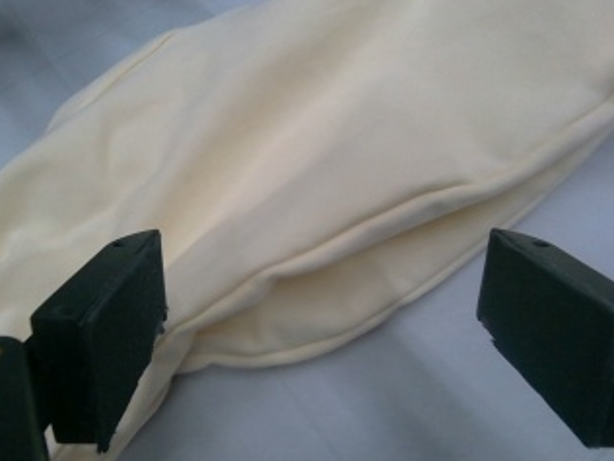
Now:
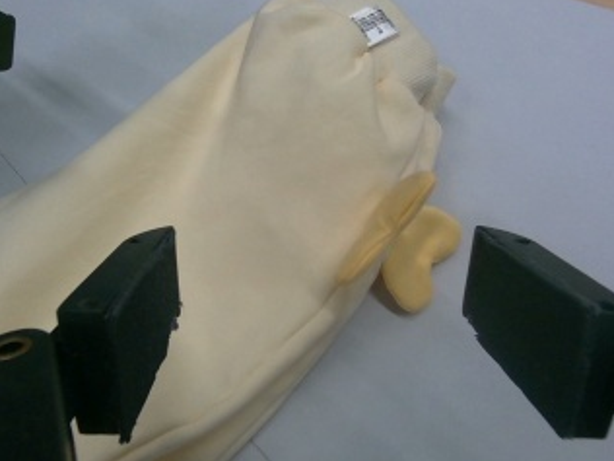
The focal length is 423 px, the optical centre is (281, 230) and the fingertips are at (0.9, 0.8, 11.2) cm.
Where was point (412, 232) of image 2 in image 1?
out of view
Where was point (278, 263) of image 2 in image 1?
[545, 67]
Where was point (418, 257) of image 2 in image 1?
out of view
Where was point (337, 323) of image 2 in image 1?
[613, 123]
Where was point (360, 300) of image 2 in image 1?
out of view
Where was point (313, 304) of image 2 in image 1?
[596, 96]
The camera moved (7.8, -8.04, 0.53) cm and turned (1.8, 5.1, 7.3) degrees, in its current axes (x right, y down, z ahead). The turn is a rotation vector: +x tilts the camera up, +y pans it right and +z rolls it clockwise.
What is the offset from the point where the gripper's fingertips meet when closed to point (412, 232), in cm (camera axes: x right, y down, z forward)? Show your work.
In image 1: out of view, so can't triangulate
Depth: about 17.1 cm
Right of the camera = (x - centre x) * depth / focal length = (412 - 281) * 17.1 / 423 = 5.3 cm
Down from the camera = (y - centre y) * depth / focal length = (232 - 230) * 17.1 / 423 = 0.1 cm
Offset = (right, down, depth) - fingertips = (5.3, 0.1, 17.1) - (0.9, 0.8, 11.2) = (4.4, -0.7, 5.9) cm
Would the fingertips close on that exact spot? no
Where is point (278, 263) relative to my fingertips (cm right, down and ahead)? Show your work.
In image 1: (545, 67)
Lens distortion: small
Without the rotation = (545, 67) rotated by (-1.8, -5.1, -7.3) degrees = (472, 61)
Disparity in y = 61 - 263 = -202 px
Pixels from centre = 61 - 230 = -169 px
Depth = (focal length * move down - pixels from centre * move ahead) / disparity = (423 * (-8.04) - (-169) * 0.53) / (-202) = (-3400.92 - (-89.57)) / (-202) = -3311.35 / (-202) = 16.4 cm
Right of the camera = (x - centre x) * depth / focal length = (278 - 281) * 16.4 / 423 = -0.1 cm
Down from the camera = (y - centre y) * depth / focal length = (263 - 230) * 16.4 / 423 = 1.3 cm
Offset = (right, down, depth) - fingertips = (-0.1, 1.3, 16.4) - (0.9, 0.8, 11.2) = (-1.0, 0.5, 5.2) cm
Would the fingertips close on that exact spot? no
